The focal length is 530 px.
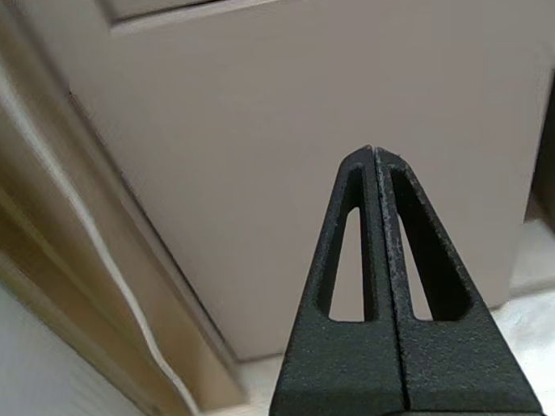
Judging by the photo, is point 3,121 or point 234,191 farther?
point 234,191

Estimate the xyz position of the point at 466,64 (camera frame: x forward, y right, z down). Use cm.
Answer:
(43.7, 16.3, -12.5)

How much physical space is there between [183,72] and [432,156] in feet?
0.835

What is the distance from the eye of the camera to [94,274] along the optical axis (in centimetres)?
53.7

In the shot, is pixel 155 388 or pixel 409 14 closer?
pixel 409 14

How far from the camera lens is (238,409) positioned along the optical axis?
0.796 meters

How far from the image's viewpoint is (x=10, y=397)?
44.3 cm

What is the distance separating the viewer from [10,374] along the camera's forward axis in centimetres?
44.8

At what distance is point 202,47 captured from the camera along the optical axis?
40.6 cm

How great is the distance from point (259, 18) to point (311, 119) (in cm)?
10.9

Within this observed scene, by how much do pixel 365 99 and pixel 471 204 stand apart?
20.7cm

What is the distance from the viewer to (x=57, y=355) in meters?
0.517

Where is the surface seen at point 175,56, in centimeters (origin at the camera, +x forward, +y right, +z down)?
(41.1, -7.8, -11.8)

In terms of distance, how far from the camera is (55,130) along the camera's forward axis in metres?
0.406

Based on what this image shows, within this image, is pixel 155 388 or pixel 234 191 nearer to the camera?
pixel 234 191

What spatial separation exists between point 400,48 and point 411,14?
0.031 m

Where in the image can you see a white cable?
(53, 170)

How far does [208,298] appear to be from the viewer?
2.216 ft
